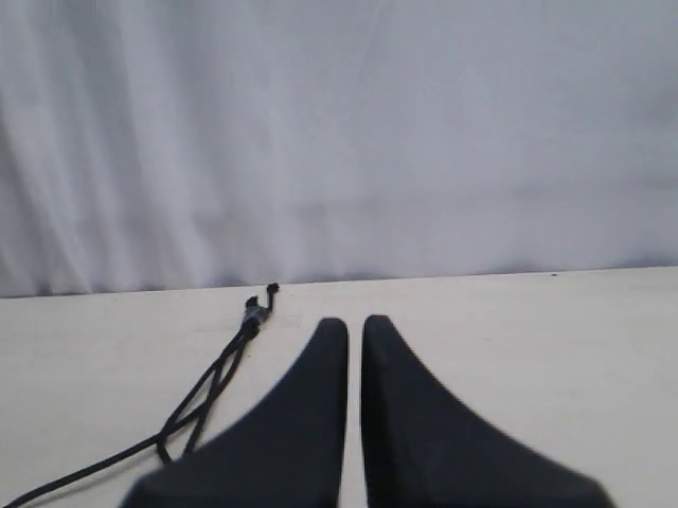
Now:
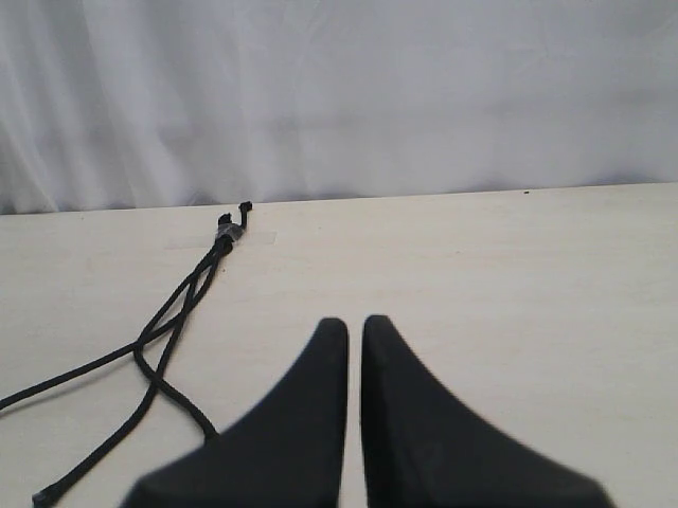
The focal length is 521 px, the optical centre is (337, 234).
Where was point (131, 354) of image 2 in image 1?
[154, 446]
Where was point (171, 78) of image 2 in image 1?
[205, 168]
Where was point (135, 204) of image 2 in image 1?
[165, 286]
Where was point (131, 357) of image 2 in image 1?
[154, 449]
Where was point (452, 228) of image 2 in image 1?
[480, 312]
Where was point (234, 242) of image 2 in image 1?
[261, 325]
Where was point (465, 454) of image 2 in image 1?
on the gripper
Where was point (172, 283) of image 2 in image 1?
[198, 368]
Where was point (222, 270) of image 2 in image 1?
[248, 355]
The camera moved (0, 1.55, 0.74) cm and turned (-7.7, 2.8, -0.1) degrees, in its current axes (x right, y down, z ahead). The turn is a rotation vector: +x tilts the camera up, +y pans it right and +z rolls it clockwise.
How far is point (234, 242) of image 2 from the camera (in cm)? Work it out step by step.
Match in image 1: (261, 325)
Lens distortion: small
With the camera's turn undone = (261, 325) rotated by (7.7, -2.8, 0.1) degrees = (236, 254)
Parallax in y = 254 − 242 = 12 px
Pixels from centre = 254 − 234 = 20 px
Depth = (focal length × move down − pixels from centre × move ahead) / parallax = (521 × 1.55 − 20 × 0.74) / 12 = (807.55 − 14.8) / 12 = 792.75 / 12 = 66.1 cm
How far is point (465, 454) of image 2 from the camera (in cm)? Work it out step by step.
Match in image 1: it moves with the camera, so can't triangulate
Depth by eye ≈ 6.3 cm
